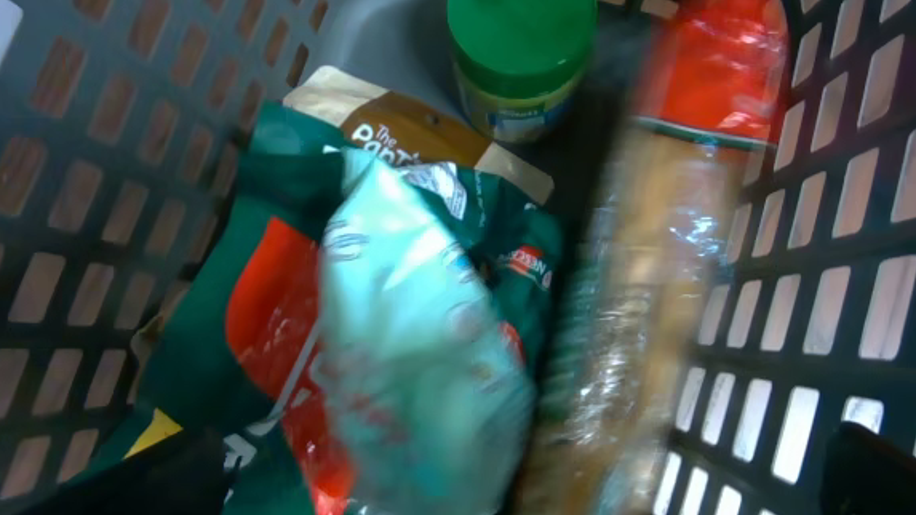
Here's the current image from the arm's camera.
(1) Tell me how much farther the gripper must advance to line up with the green-lidded jar. Answer in centimeters. Digits only.
Solution: 17.4
(2) For the next grasp on the green-lidded jar, shift left or shift right?
Solution: right
(3) Find the gripper-frame vertical offset from the pointing axis to the green-lidded jar. Answer in centimeters. Digits only. Count up as positive.
Solution: 7.0
